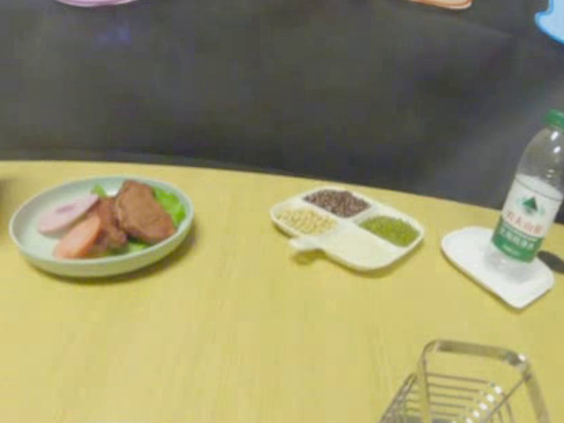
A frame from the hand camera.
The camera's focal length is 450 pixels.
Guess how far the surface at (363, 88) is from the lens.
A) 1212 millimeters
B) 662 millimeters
B) 662 millimeters
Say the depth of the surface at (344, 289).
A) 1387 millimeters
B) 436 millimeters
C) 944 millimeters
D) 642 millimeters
B) 436 millimeters
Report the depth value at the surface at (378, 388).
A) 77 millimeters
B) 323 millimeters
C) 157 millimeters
B) 323 millimeters
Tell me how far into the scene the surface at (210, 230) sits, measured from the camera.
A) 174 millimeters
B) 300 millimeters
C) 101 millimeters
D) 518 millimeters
D) 518 millimeters
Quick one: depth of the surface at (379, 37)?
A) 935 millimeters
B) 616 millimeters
B) 616 millimeters
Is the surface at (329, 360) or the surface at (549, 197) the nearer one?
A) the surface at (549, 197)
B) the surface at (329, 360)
B) the surface at (329, 360)
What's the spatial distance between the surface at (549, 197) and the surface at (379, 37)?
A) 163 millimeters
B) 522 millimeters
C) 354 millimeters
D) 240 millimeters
C) 354 millimeters
